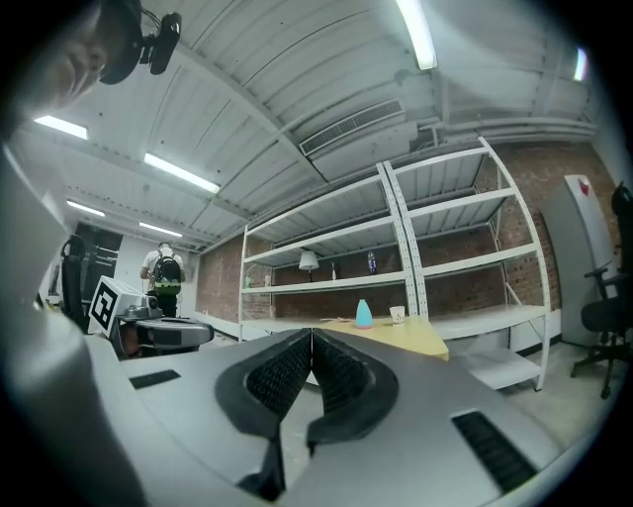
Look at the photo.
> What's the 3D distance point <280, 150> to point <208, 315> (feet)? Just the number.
15
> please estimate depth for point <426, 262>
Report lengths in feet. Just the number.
4
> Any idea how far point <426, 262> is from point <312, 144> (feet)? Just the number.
6
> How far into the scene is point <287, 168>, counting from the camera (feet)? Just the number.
7
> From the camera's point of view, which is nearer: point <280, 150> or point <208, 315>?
point <280, 150>
